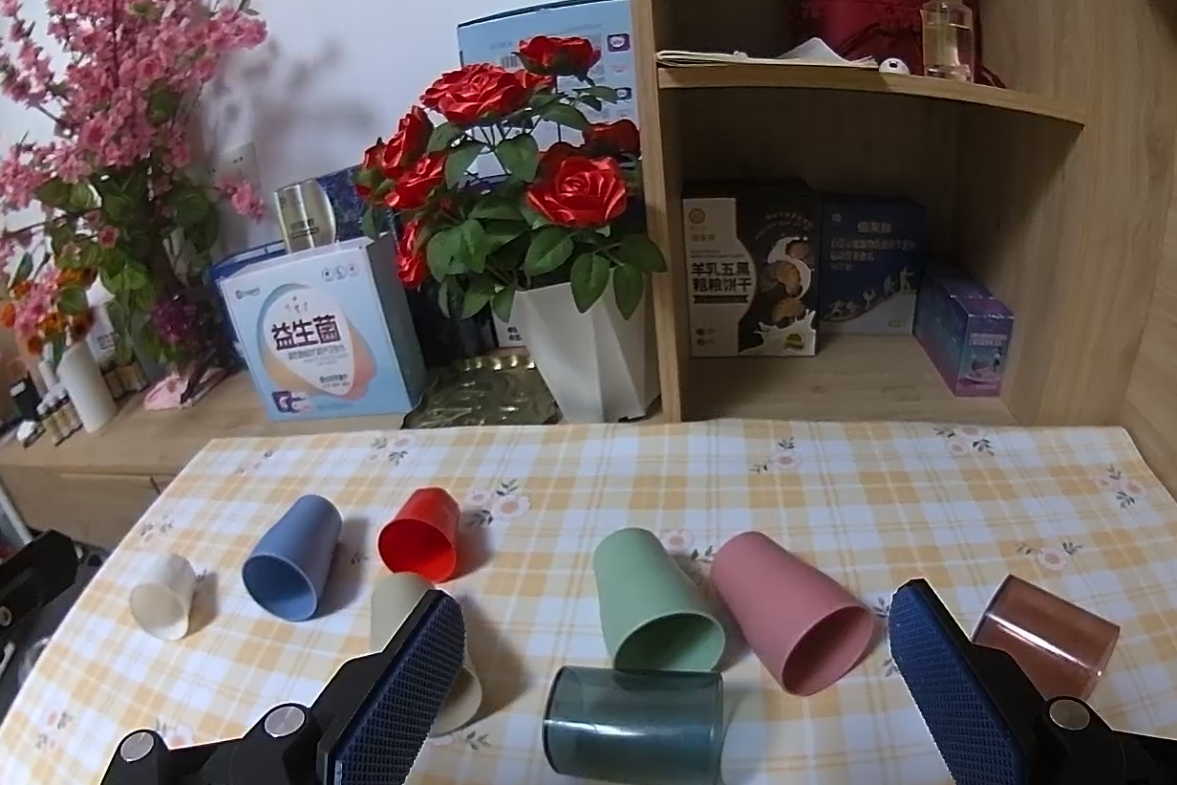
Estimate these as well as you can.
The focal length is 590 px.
* **the pink cup @ (795, 617) width (real):** 61mm
* **the blue cup @ (280, 582) camera distance:** 419mm
* **the red cup @ (418, 543) or the green cup @ (657, 591) nearer camera:** The green cup
* **the pink cup @ (795, 617) camera distance:** 322mm
